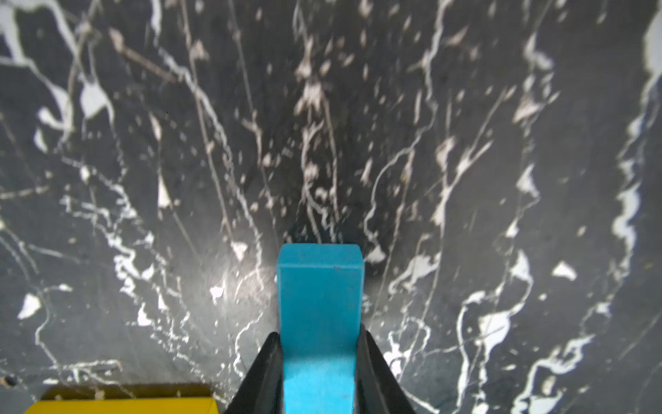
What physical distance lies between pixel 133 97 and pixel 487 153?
0.377 feet

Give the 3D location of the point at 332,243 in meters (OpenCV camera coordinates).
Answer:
(0.004, 0.012, 0.088)

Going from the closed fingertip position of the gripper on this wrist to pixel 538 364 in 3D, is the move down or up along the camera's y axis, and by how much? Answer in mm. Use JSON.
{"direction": "down", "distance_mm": 18}

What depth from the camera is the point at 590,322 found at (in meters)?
0.101

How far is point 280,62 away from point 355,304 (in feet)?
0.238

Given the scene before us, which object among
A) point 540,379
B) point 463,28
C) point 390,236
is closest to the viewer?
point 463,28

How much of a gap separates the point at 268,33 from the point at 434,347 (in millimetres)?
131

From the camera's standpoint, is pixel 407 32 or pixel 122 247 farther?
pixel 122 247

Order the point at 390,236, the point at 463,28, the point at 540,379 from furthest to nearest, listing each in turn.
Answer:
the point at 540,379 > the point at 390,236 > the point at 463,28

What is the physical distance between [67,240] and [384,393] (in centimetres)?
12.2

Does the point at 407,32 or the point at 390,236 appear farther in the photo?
the point at 390,236

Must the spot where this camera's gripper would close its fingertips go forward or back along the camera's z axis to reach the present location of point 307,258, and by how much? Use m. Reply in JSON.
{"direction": "back", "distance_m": 0.021}

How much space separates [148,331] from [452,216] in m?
0.134

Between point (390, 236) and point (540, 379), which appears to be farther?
point (540, 379)

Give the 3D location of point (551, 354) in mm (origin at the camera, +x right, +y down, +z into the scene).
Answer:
(106, 63, 107)

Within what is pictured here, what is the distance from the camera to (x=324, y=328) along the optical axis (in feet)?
0.248

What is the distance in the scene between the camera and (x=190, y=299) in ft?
0.315

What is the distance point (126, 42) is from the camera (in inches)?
2.64

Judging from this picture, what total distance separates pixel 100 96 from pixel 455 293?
142mm

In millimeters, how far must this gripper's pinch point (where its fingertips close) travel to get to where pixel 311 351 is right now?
19

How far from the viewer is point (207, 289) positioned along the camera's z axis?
9.5cm

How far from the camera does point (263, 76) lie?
0.230 feet

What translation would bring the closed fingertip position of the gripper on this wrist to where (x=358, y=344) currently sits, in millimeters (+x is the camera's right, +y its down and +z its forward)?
(12, -5, -12)

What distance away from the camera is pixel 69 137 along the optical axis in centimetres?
7.5

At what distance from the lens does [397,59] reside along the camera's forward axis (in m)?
0.068

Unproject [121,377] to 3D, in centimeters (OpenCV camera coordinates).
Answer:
(-9.6, 7.5, 11.0)

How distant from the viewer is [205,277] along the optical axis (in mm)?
93
